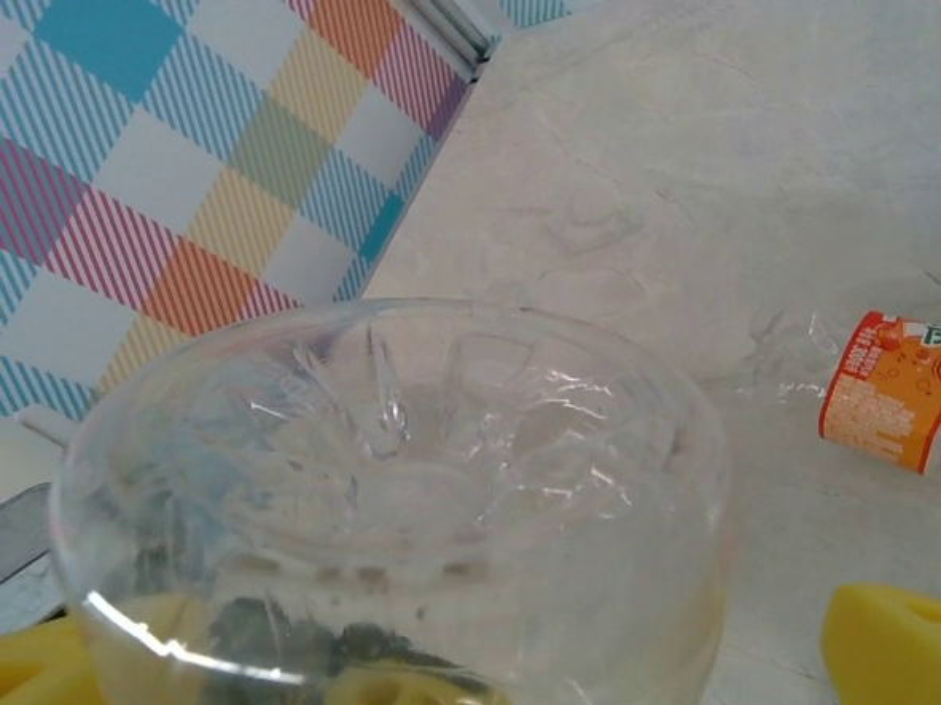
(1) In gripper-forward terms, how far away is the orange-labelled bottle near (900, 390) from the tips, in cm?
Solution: 14.5
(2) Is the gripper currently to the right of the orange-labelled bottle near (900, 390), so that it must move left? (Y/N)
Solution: N
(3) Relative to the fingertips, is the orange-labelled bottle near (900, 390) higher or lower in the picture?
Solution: higher
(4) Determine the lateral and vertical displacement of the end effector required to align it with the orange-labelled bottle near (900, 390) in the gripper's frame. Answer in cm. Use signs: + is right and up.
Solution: [15.0, -3.4]
